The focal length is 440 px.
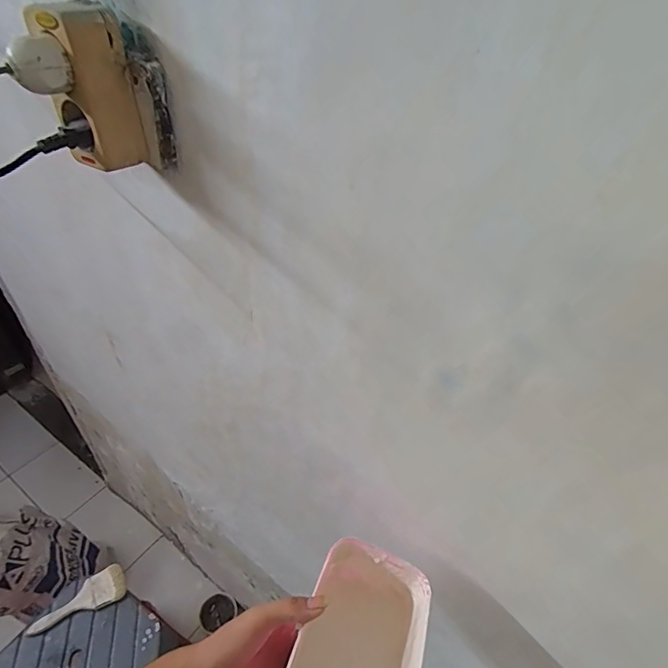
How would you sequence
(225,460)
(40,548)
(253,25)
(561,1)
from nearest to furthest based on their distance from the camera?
(561,1)
(253,25)
(225,460)
(40,548)

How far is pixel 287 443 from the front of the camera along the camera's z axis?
56.5 centimetres

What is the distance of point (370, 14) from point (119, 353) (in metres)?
0.713

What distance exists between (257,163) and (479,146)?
0.563 ft

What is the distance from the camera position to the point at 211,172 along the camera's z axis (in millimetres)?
384

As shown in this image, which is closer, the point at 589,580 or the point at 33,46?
the point at 33,46

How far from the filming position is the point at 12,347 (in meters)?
1.751

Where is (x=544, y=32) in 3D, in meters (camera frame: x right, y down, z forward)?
(0.098, -0.140, 0.204)

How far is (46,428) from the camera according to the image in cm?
174.0

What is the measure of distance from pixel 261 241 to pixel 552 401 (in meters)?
0.264

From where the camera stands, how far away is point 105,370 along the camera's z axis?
84.5 cm

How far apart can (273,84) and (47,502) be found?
67.98 inches

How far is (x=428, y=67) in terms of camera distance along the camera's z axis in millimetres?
235

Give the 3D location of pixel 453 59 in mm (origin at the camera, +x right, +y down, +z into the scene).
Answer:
(61, -140, 226)

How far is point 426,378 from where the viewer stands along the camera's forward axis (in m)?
0.355

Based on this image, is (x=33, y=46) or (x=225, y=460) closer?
(x=33, y=46)

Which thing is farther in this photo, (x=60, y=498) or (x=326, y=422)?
(x=60, y=498)

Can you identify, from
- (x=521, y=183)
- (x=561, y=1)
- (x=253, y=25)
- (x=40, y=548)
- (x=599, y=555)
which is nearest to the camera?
(x=561, y=1)

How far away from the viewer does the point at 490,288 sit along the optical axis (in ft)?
0.911

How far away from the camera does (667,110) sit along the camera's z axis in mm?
193

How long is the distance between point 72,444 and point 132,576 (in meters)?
0.568

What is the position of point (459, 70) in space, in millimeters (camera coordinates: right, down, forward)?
(65, -136, 227)

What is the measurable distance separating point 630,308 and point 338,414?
0.976 feet
